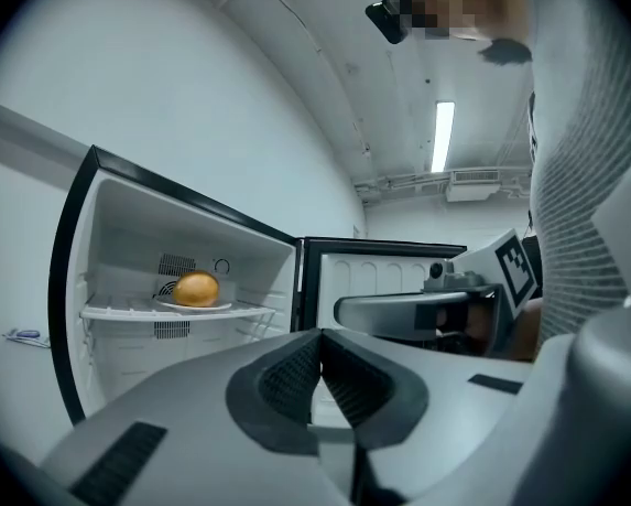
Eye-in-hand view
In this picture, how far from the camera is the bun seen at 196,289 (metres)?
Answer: About 0.245 metres from the camera.
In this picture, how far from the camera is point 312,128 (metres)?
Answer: About 1.939 metres from the camera.
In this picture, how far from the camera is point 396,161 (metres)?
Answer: About 2.634 metres from the camera.
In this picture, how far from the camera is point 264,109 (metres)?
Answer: About 1.196 metres from the camera.
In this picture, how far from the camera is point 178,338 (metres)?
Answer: About 0.326 metres from the camera.
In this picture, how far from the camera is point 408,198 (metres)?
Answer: About 3.421 metres from the camera.
